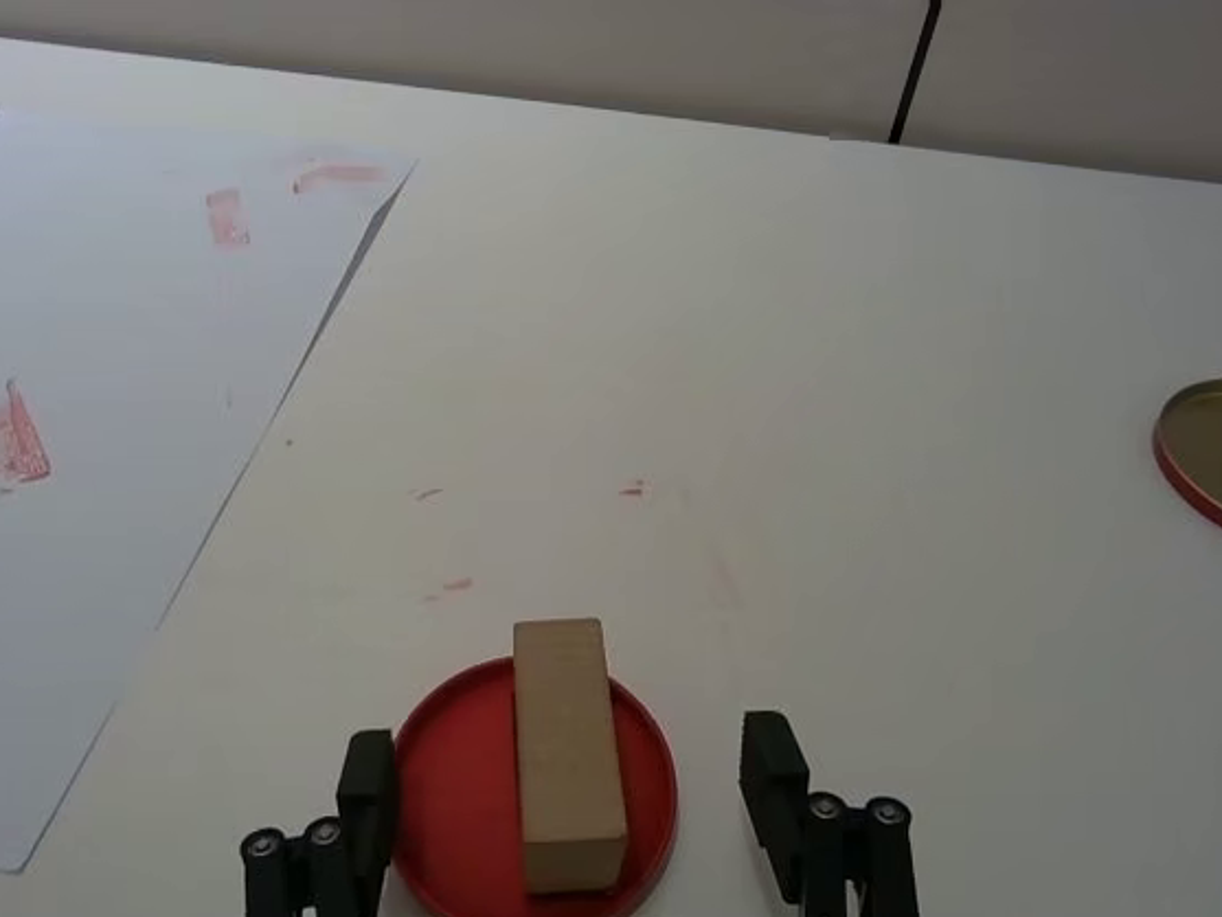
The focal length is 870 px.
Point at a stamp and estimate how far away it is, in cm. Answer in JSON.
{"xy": [571, 736], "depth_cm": 16.3}
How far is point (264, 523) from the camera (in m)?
0.246
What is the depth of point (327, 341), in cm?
29.4
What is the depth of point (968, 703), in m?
0.210
